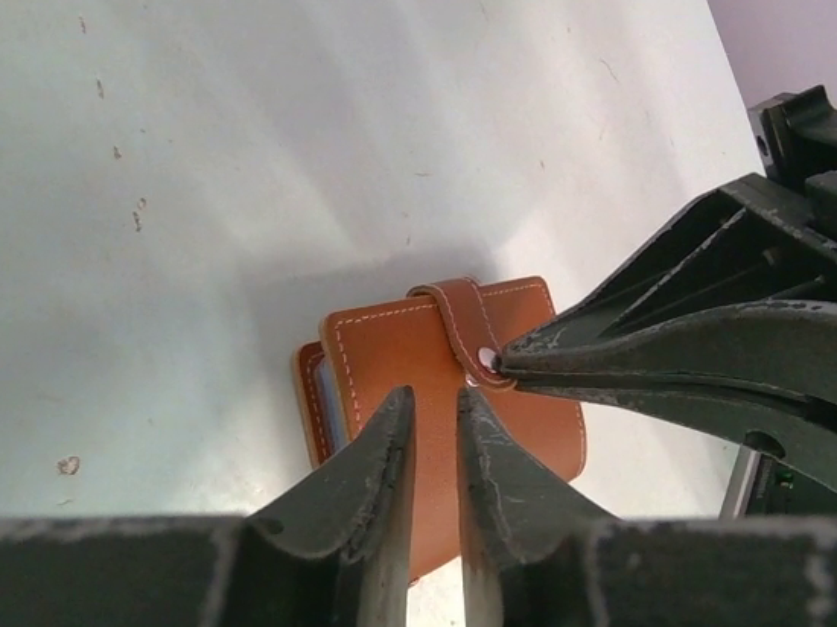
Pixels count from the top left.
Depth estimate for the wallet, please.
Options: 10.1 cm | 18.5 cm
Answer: 18.5 cm
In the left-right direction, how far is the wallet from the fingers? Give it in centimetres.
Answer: left 0.4 cm
